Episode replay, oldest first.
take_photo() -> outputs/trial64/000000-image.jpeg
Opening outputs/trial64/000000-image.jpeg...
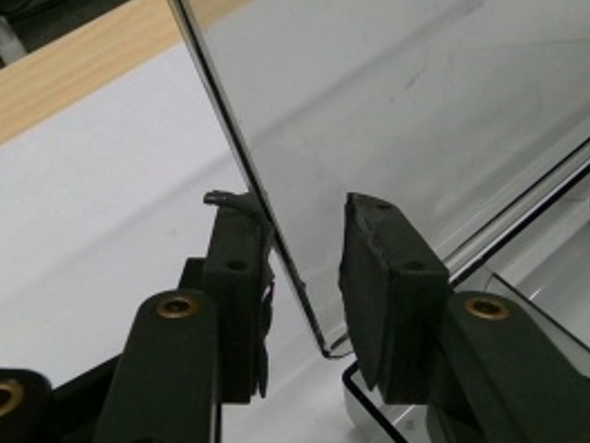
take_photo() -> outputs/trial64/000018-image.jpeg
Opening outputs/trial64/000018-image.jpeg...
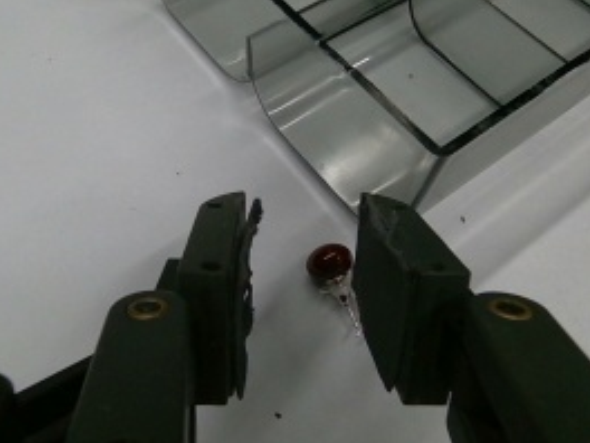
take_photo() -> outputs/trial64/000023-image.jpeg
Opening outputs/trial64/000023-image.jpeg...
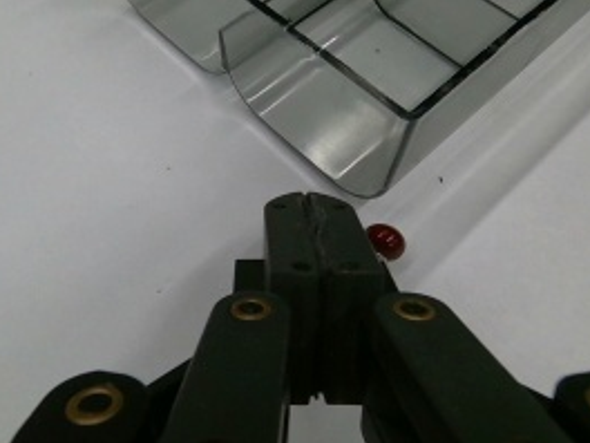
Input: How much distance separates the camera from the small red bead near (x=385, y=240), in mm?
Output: 125 mm
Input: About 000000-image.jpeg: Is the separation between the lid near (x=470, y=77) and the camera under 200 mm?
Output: yes
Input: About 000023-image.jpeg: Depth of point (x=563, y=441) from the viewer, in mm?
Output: 51 mm
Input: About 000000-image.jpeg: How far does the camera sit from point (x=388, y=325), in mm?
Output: 82 mm
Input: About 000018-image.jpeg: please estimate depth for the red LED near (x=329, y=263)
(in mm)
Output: 119 mm
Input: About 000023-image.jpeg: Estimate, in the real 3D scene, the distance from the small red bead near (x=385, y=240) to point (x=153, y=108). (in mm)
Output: 84 mm
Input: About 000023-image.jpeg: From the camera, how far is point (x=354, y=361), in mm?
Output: 81 mm
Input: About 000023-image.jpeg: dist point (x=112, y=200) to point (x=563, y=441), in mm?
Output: 123 mm
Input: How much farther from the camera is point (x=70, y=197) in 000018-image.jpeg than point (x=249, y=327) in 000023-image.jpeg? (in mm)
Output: 64 mm
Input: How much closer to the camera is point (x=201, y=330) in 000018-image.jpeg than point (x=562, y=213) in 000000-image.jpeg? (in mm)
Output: 117 mm
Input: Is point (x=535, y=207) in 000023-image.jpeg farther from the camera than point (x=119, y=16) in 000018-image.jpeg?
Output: no
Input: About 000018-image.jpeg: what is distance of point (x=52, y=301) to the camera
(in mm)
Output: 119 mm
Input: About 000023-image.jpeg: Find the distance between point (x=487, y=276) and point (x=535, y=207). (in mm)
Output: 27 mm
